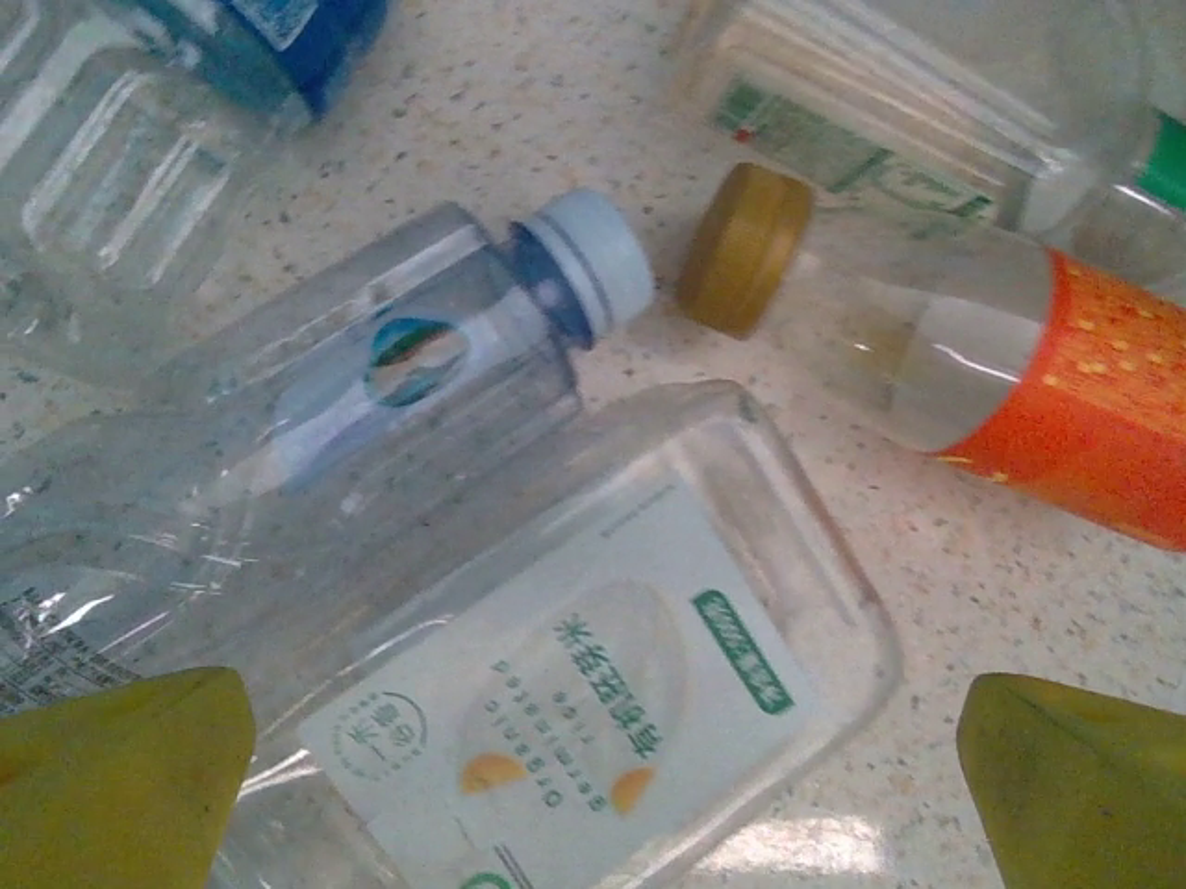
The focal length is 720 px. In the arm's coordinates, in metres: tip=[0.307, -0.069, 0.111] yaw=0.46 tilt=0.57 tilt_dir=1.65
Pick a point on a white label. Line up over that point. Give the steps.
White label: pixel (612, 686)
Where the gripper would land: (547, 632)
Gap right in the picture ≈ 0.013 m
Gap up in the picture ≈ -0.012 m
Picture right, in the arm's axes = (cos(yaw), sin(yaw)) = (cos(0.46), sin(0.46)) = (0.896, 0.444)
Picture up, in the arm's axes = (-sin(yaw), cos(yaw)) = (-0.444, 0.896)
Move = gap right · picture right + gap up · picture up = 0.013 · (0.896, 0.444) + (-0.012) · (-0.444, 0.896) = (0.017, -0.005) m
New position = tip + move = (0.307, -0.069) + (0.017, -0.005) = (0.324, -0.074) m
Distance to move = √(0.017² + (-0.005)²) = 0.018 m
Lined up before the move (within 0.02 m)? 0.018 < 0.02, so yes
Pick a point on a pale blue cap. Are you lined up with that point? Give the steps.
Pale blue cap: pixel (593, 263)
Where the gripper would land: (547, 632)
Gap right in the picture ≈ 0.010 m
Gap up in the picture ≈ 0.074 m
Picture right, in the arm's axes = (cos(yaw), sin(yaw)) = (cos(0.46), sin(0.46)) = (0.896, 0.444)
Picture up, in the arm's axes = (-sin(yaw), cos(yaw)) = (-0.444, 0.896)
Move = gap right · picture right + gap up · picture up = 0.010 · (0.896, 0.444) + 0.074 · (-0.444, 0.896) = (-0.024, 0.071) m
New position = tip + move = (0.307, -0.069) + (-0.024, 0.071) = (0.283, 0.002) m
Distance to move = √((-0.024)² + 0.071²) = 0.075 m
Lined up (within 0.02 m)? 0.075 ≥ 0.02, so no
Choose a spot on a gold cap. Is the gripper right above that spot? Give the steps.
Gold cap: pixel (745, 252)
Where the gripper would land: (547, 632)
Gap right in the picture ≈ 0.045 m
Gap up in the picture ≈ 0.079 m
Picture right, in the arm's axes = (cos(yaw), sin(yaw)) = (cos(0.46), sin(0.46)) = (0.896, 0.444)
Picture up, in the arm's axes = (-sin(yaw), cos(yaw)) = (-0.444, 0.896)
Move = gap right · picture right + gap up · picture up = 0.045 · (0.896, 0.444) + 0.079 · (-0.444, 0.896) = (0.005, 0.091) m
New position = tip + move = (0.307, -0.069) + (0.005, 0.091) = (0.312, 0.022) m
Distance to move = √(0.005² + 0.091²) = 0.091 m
Lined up (within 0.02 m)? 0.091 ≥ 0.02, so no
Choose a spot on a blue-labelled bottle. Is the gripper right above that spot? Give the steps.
Blue-labelled bottle: pixel (277, 37)
Where the gripper would land: (547, 632)
Gap right in the picture ≈ -0.053 m
Gap up in the picture ≈ 0.112 m
Picture right, in the arm's axes = (cos(yaw), sin(yaw)) = (cos(0.46), sin(0.46)) = (0.896, 0.444)
Picture up, in the arm's axes = (-sin(yaw), cos(yaw)) = (-0.444, 0.896)
Move = gap right · picture right + gap up · picture up = -0.053 · (0.896, 0.444) + 0.112 · (-0.444, 0.896) = (-0.097, 0.077) m
New position = tip + move = (0.307, -0.069) + (-0.097, 0.077) = (0.210, 0.008) m
Distance to move = √((-0.097)² + 0.077²) = 0.124 m
Lined up (within 0.02 m)? 0.124 ≥ 0.02, so no
